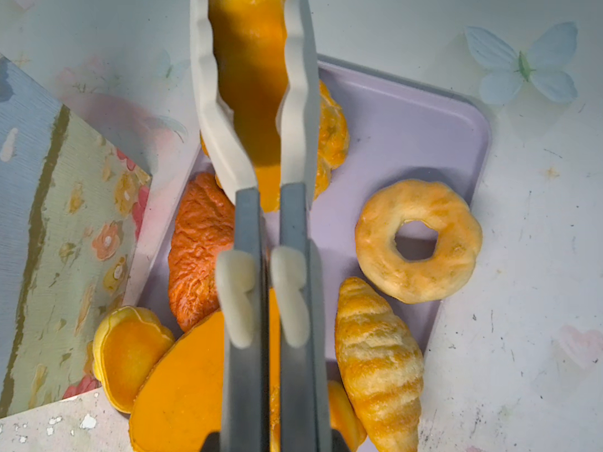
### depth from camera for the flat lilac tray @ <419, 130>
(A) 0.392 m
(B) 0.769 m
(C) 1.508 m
A

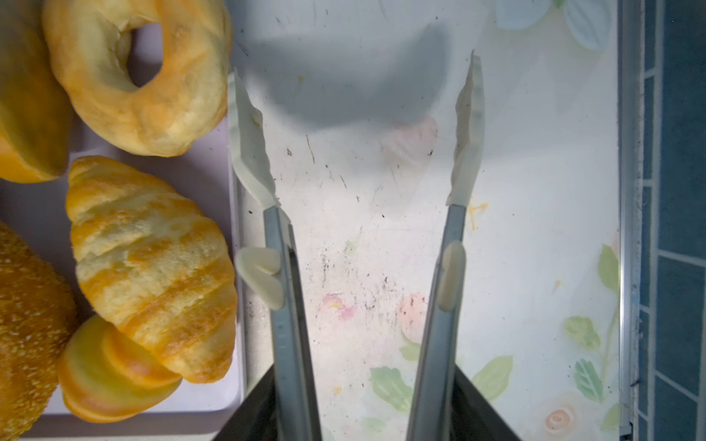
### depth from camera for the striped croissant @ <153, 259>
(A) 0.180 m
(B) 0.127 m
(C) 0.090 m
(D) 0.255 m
B

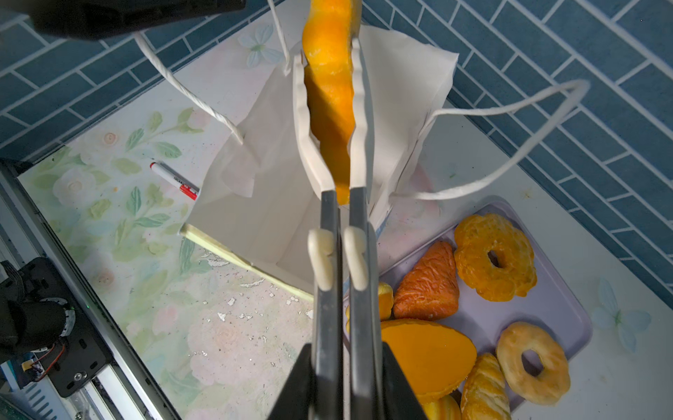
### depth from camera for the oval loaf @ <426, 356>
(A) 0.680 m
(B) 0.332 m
B

